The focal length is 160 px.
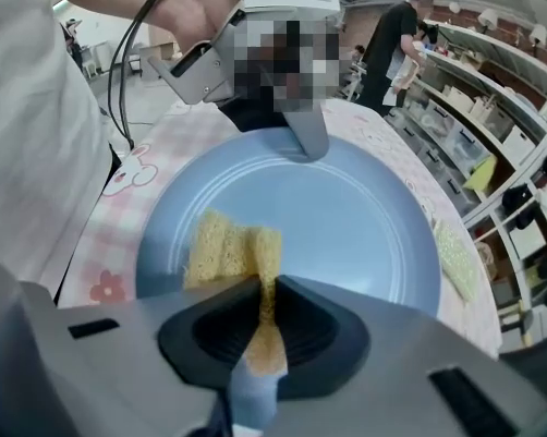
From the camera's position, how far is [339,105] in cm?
39.3

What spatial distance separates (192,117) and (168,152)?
3.86 inches

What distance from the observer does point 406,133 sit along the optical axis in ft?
5.05

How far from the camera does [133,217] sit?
13.4 cm

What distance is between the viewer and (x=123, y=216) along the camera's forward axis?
0.431 feet

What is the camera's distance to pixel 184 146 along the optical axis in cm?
19.2

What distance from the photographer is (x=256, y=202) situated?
14.9 centimetres

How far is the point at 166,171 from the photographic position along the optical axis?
16.7cm

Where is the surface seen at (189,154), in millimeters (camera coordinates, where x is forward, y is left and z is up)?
(187, 111, 82)

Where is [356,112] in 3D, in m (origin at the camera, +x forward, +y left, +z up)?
(0.388, -0.249, 0.302)

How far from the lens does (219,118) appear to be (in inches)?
9.46

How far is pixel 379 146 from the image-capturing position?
30.1 centimetres

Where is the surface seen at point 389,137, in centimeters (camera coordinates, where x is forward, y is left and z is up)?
(34.3, -30.8, 20.1)
